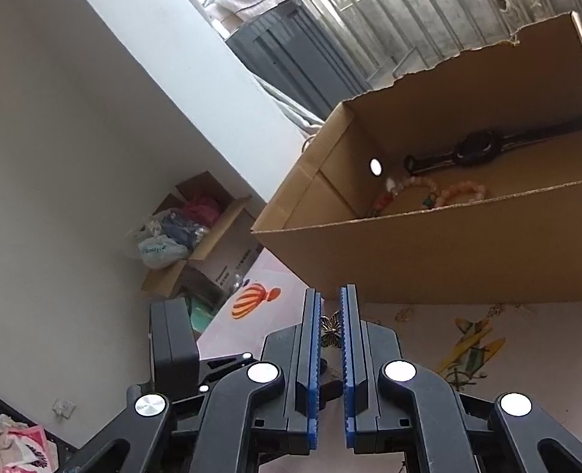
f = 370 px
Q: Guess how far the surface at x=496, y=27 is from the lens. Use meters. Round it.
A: 1.30 meters
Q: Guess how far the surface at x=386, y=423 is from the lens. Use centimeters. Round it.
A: 7 centimeters
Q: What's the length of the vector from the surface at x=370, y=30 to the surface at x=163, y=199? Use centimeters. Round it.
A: 141 centimeters
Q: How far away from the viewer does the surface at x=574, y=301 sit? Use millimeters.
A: 186 millimeters
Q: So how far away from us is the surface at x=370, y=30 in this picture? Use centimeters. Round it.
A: 177 centimeters
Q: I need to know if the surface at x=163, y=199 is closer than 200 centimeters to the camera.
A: Yes
